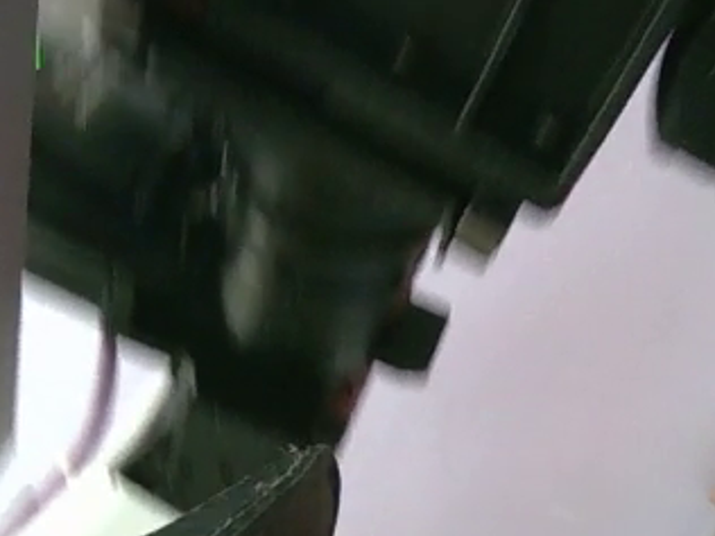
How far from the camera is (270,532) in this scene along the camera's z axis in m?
0.12

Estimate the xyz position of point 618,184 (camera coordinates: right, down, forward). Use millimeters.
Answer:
(234, -77, 867)

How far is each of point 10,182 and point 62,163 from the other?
8.5 centimetres

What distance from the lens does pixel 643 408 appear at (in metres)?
0.83

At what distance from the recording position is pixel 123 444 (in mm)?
356

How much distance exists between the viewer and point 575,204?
0.86m

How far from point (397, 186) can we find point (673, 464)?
70.3 centimetres

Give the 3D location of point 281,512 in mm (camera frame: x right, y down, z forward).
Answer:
(-10, 32, 130)

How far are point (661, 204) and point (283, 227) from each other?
687mm

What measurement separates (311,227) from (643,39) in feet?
0.34

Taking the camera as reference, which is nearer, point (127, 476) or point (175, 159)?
point (175, 159)

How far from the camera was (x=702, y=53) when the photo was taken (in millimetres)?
166

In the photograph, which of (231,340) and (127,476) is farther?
(127,476)

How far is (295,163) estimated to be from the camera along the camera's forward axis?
0.23 meters

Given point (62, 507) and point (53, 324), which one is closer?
point (62, 507)

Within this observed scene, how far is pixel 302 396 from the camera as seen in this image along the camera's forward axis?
30.4cm

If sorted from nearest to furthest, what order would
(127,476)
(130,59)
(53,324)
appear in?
(130,59), (127,476), (53,324)

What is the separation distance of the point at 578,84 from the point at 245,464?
176 millimetres

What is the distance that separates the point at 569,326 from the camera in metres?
0.83

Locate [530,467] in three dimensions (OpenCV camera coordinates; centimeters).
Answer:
(14.5, 16.7, 80.7)

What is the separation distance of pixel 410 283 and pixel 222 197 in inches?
2.09

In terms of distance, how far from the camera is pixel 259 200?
0.25 metres

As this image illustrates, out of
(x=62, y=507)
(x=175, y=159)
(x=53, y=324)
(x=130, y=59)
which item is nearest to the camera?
(x=130, y=59)
